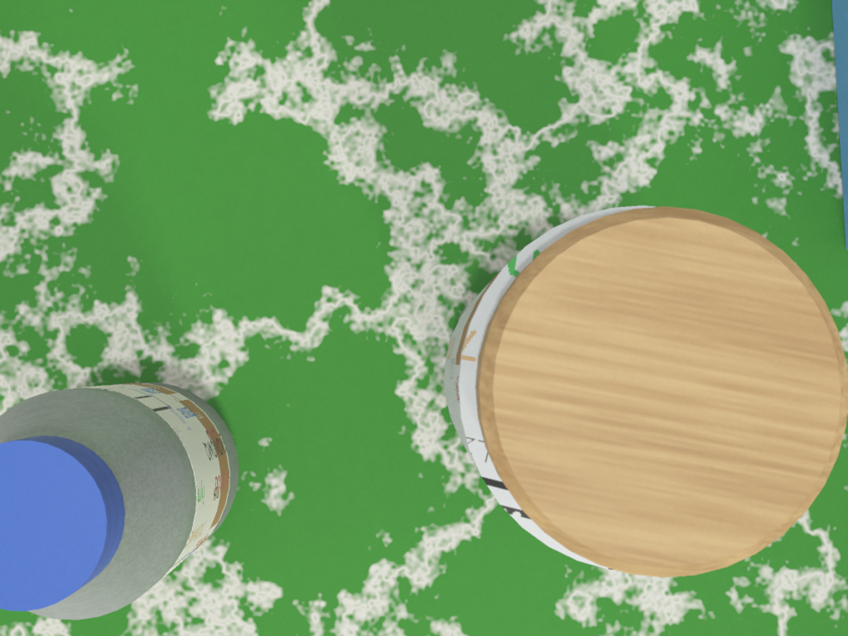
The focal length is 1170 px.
When the jar at pixel [650, 390] and the bottle at pixel [107, 493] are compared by distance to the camera, the closer is the jar.
Of point [532, 317] and point [20, 430], the camera is closer to point [532, 317].
Point [670, 529] is at a depth of 18 cm.
The distance from the camera to point [845, 64] is 30 cm.
Going straight from the bottle at pixel [107, 493] to point [845, 64] covers 21 cm.
Point [609, 380] sits 18 cm from the camera.
